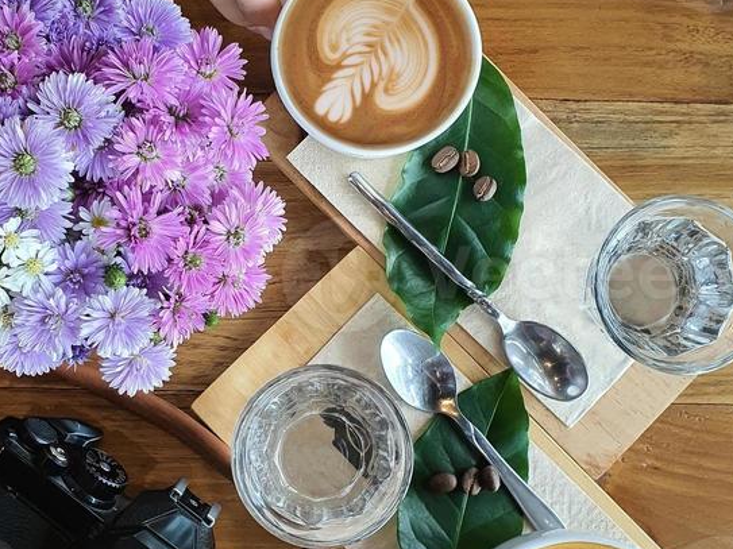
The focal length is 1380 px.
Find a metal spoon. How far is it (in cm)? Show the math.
Location: (519, 337)
Endpoints: (348, 176), (581, 394)
Size in the image = sqrt((581 - 348)^2 + (394 - 176)^2) = 319 px
Real size ≈ 13.1 cm
Distance from the camera = focal length * real size / size in the image = 1380 * 13.1 / 319 = 56.7 cm
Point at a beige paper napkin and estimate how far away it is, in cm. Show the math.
Location: (385, 542)
Endpoints: (334, 337), (633, 548)
Size in the image = sqrt((633 - 334)^2 + (548 - 337)^2) = 366 px
Real size ≈ 15.1 cm
Distance from the camera = focal length * real size / size in the image = 1380 * 15.1 / 366 = 56.9 cm
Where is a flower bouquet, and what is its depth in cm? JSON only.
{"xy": [65, 170], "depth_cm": 43.6}
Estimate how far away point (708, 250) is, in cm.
57.5
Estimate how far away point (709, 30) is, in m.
0.588
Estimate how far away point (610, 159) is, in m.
0.583
